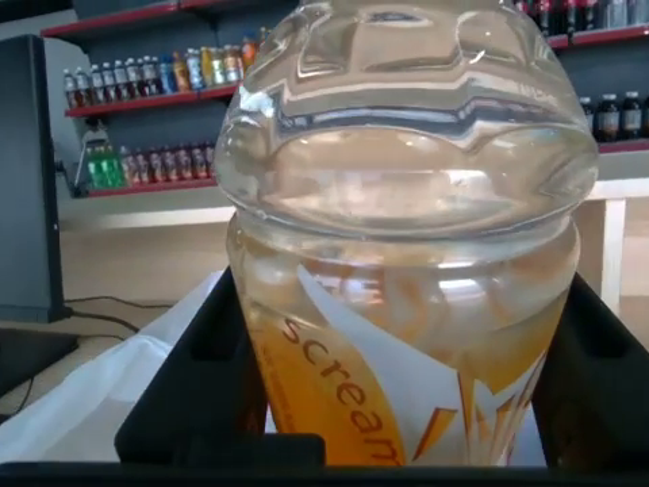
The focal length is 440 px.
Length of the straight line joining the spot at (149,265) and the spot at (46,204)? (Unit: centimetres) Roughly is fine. around 24 centimetres
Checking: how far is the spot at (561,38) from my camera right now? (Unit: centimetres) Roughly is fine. around 155 centimetres
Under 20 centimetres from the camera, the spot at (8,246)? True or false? false
